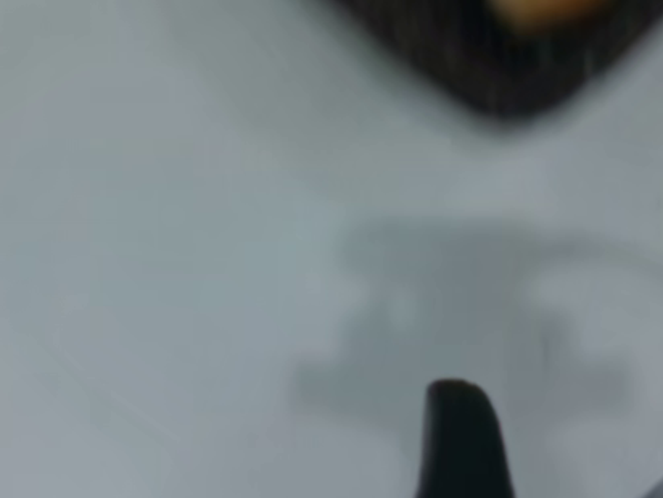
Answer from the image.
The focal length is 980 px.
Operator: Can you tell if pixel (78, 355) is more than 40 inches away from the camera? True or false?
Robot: False.
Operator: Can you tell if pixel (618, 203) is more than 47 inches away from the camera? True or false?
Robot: False.
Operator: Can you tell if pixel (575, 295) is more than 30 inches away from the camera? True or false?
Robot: False.
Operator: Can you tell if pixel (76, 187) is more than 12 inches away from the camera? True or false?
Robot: True.
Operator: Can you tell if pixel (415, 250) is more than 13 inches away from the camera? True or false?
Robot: True.
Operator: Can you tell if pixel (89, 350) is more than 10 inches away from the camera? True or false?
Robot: True.
